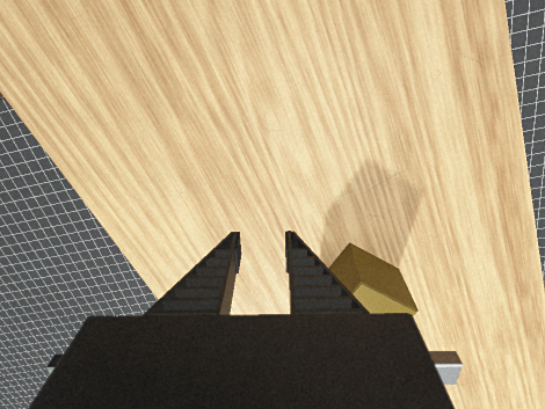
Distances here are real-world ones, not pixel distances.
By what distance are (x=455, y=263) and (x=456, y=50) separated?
0.583ft

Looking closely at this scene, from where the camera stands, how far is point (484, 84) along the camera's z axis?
232 millimetres

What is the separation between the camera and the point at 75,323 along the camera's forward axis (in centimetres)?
35.5

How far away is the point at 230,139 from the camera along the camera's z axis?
258 millimetres

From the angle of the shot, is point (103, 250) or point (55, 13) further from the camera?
point (103, 250)

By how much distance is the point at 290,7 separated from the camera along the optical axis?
0.216m

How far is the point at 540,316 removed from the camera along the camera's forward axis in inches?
12.79

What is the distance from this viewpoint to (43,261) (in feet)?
1.048

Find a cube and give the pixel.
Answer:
(373, 282)

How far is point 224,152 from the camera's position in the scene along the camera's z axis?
26.3 centimetres

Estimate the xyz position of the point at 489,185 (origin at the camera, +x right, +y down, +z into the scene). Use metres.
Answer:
(0.171, -0.015, 0.266)

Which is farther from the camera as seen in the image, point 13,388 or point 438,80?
point 13,388

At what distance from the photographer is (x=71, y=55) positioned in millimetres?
235

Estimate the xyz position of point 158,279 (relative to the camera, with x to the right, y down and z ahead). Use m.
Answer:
(-0.108, 0.071, 0.323)

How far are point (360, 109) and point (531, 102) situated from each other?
120 millimetres

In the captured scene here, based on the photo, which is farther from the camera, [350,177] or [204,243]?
[204,243]

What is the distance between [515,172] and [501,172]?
1.0 centimetres

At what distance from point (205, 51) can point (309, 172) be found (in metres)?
0.114
